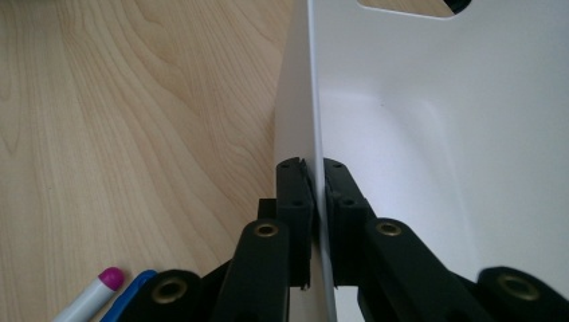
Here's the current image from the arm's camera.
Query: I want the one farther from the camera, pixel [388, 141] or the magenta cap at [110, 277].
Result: pixel [388, 141]
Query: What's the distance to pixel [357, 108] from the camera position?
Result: 27.4 centimeters
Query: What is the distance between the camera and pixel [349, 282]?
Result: 8.1 centimeters
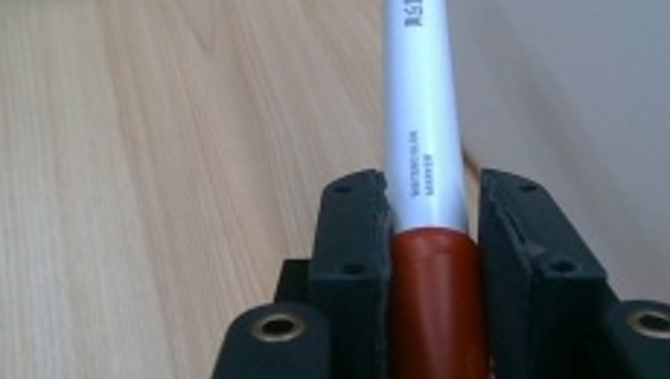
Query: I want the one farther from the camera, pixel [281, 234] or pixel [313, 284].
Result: pixel [281, 234]
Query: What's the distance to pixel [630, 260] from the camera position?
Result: 18.5 centimeters
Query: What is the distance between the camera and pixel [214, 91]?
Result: 26.9 centimeters
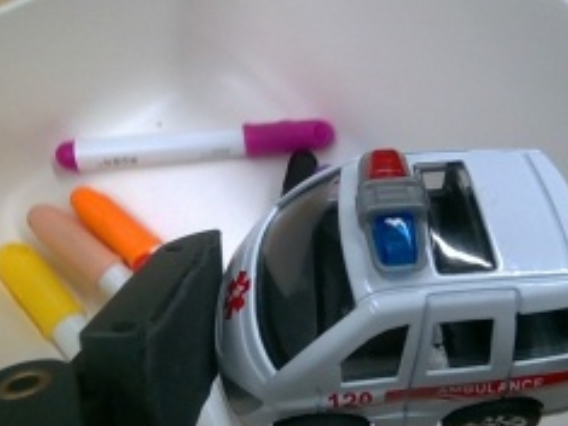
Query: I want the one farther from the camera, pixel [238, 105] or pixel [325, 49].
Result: pixel [238, 105]
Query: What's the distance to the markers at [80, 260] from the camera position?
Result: 24.1 centimeters
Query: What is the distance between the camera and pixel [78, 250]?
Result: 24.2 centimeters
